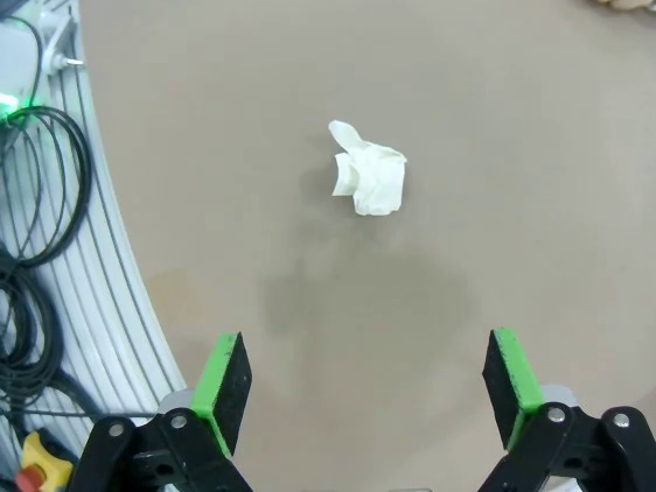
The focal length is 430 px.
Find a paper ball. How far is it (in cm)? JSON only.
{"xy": [368, 176], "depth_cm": 30.1}
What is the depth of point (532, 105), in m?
0.333
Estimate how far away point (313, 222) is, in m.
0.325
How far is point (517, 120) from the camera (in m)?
0.332
